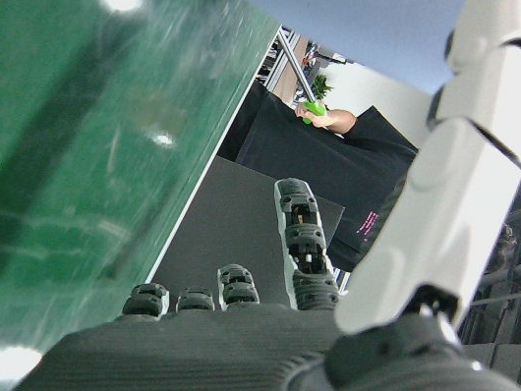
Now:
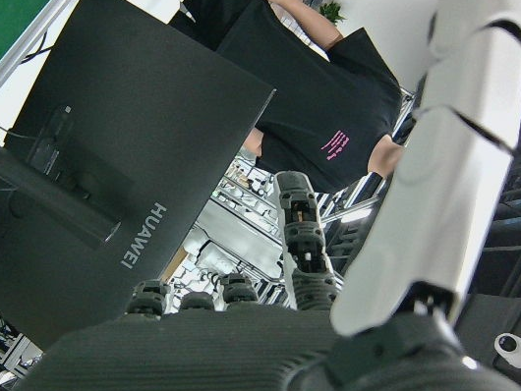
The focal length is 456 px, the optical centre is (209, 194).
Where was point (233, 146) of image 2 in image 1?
hidden
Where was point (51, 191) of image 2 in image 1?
hidden
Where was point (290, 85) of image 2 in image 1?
[315, 175]
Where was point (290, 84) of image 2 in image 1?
[314, 174]
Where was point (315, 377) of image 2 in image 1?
on the gripper
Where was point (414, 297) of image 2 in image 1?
on the gripper
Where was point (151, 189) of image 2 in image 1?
hidden
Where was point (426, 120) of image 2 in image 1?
on the gripper
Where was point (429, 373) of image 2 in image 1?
on the gripper
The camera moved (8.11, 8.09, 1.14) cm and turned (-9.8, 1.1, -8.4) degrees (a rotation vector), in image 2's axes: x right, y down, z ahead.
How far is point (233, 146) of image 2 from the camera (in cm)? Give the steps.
Same point in image 1: hidden, so can't triangulate
Depth ≈ 60.2 cm
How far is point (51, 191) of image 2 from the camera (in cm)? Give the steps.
Same point in image 1: hidden, so can't triangulate
Depth ≈ 59.9 cm
